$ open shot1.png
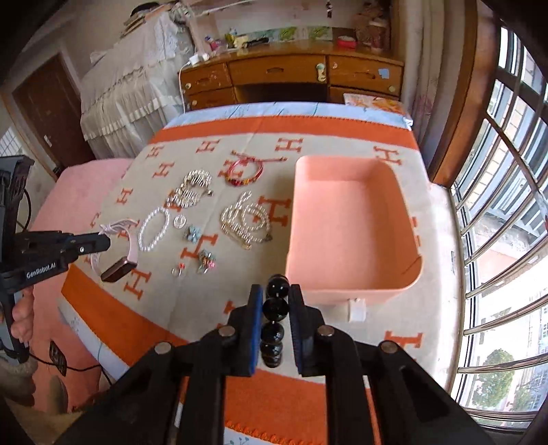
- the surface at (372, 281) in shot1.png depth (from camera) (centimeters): 20.7
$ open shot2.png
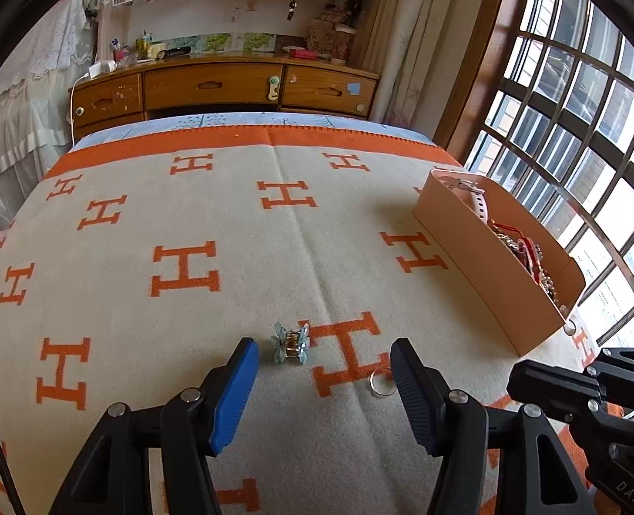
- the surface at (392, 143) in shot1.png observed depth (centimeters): 31.5
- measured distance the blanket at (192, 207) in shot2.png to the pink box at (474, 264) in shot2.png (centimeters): 23.3
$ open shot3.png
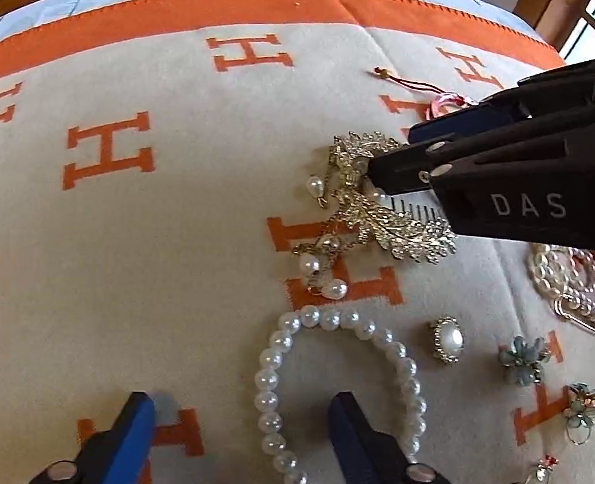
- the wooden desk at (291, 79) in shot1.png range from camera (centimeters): 77.8
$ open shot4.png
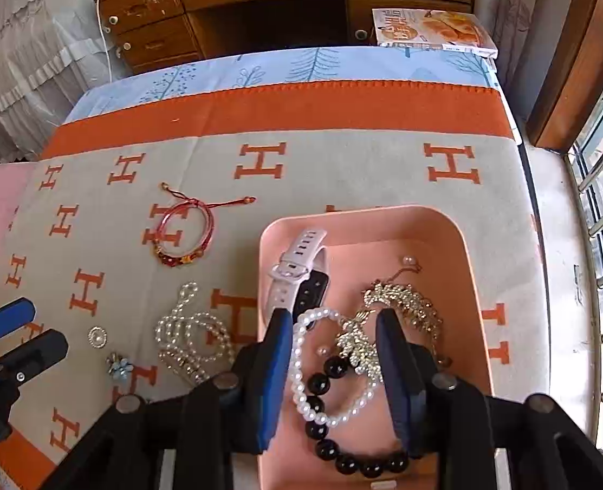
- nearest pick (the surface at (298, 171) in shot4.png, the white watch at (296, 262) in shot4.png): white watch at (296, 262) in shot4.png
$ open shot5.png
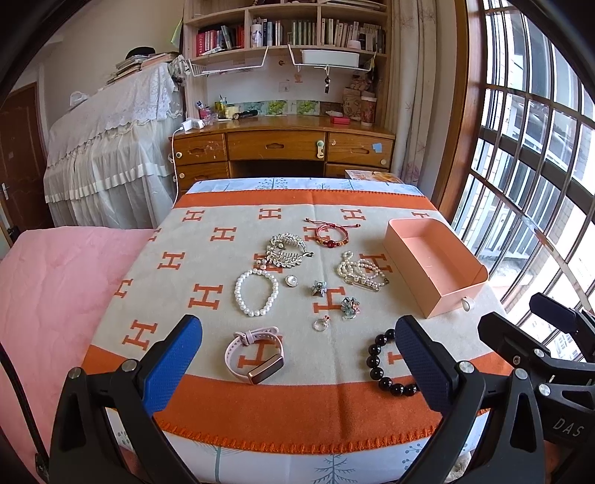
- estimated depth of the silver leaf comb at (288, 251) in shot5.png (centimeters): 37.6
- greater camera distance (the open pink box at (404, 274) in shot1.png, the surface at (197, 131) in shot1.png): surface at (197, 131) in shot1.png
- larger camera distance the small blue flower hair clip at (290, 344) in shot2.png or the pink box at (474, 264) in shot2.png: pink box
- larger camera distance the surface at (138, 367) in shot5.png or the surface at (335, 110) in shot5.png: surface at (335, 110) in shot5.png
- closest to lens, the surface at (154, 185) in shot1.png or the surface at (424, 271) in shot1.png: surface at (424, 271) in shot1.png
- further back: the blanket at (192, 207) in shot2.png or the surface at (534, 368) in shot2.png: blanket at (192, 207) in shot2.png
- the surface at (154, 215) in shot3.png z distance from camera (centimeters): 14.3
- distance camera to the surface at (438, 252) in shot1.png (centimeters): 20.5
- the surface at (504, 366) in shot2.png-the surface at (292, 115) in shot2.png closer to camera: surface at (504, 366) in shot2.png
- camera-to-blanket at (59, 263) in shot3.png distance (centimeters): 12.7
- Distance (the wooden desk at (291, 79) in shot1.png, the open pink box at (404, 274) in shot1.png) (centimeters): 97.4
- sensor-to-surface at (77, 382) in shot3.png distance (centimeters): 10.7
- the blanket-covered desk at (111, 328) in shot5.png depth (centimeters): 24.3
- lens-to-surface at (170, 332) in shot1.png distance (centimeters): 21.0
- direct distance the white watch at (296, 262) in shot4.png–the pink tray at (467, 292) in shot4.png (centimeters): 10.3
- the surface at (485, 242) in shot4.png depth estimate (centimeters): 22.6
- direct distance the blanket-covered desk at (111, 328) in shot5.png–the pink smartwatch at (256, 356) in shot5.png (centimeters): 22.9
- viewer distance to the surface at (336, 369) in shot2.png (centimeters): 12.9
